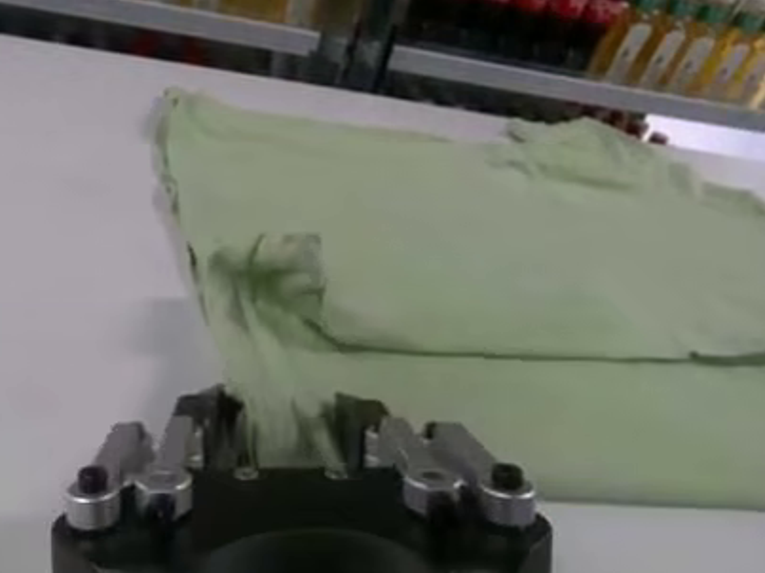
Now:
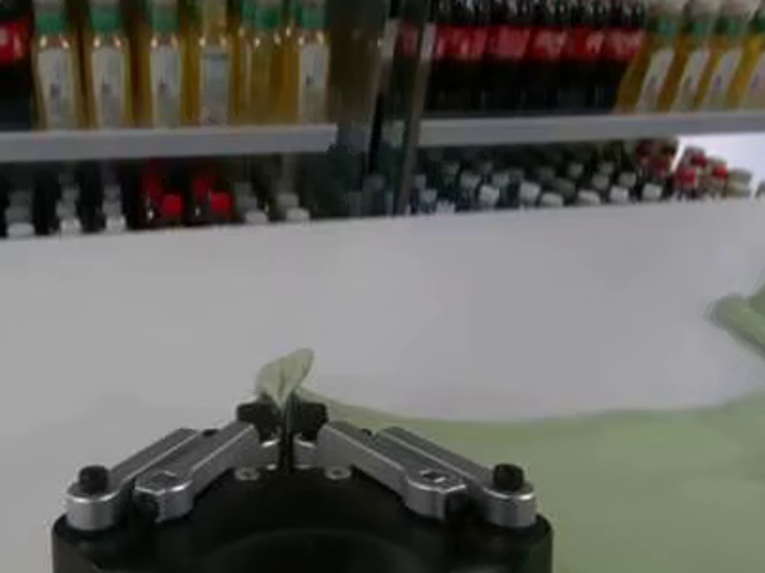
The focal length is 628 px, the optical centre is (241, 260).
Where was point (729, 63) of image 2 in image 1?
[701, 50]
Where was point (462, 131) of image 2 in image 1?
[436, 63]
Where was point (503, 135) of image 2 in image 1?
[475, 75]
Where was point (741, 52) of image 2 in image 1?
[714, 41]
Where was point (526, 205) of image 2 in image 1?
hidden
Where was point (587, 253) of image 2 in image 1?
[481, 142]
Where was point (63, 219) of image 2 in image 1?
hidden
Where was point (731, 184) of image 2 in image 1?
hidden
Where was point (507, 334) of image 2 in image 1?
[382, 172]
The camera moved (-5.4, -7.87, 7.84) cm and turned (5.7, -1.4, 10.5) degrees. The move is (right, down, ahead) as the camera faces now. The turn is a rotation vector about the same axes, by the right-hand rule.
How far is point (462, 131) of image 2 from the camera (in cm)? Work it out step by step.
In image 1: (436, 63)
Lens distortion: small
With the camera's turn undone = (436, 63) rotated by (-5.7, 1.4, -10.5) degrees = (414, 96)
Shift in x = 414 - 462 = -48 px
Pixels from centre = 414 - 241 = 173 px
Depth = (focal length · move right - pixels from centre · move ahead) / shift = (628 · (-5.4) - 173 · 7.84) / (-48) = (-3391.2 - 1356.32) / (-48) = -4747.52 / (-48) = 98.9 cm
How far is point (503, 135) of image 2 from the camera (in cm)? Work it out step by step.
In image 1: (475, 75)
Lens distortion: small
With the camera's turn undone = (475, 75) rotated by (-5.7, 1.4, -10.5) degrees = (454, 100)
Shift in x = 454 - 503 = -49 px
Pixels from centre = 454 - 241 = 213 px
Depth = (focal length · move right - pixels from centre · move ahead) / shift = (628 · (-5.4) - 213 · 7.84) / (-49) = (-3391.2 - 1669.92) / (-49) = -5061.12 / (-49) = 103.3 cm
